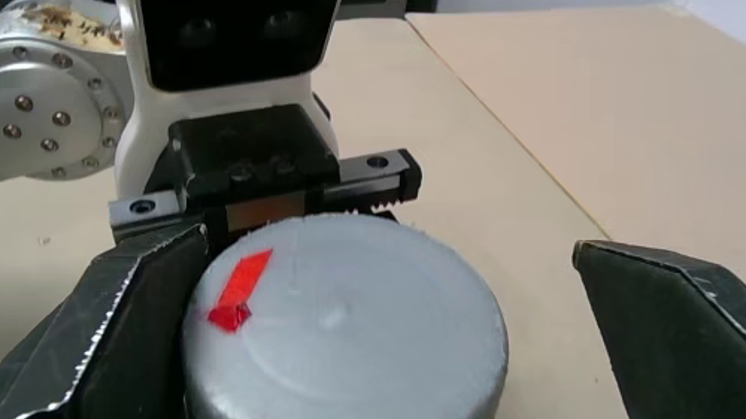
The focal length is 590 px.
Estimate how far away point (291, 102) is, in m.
0.153
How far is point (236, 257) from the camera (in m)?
0.096
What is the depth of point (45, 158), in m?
0.211
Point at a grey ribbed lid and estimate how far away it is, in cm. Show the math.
Location: (361, 375)
Opposite edges: (183, 334), (507, 366)
Size in the image = √((507 - 183)² + (366 - 334)²) = 326 px
Real size ≈ 4.6 cm
Depth = focal length · real size / size in the image = 590 · 4.6 / 326 = 8.3 cm
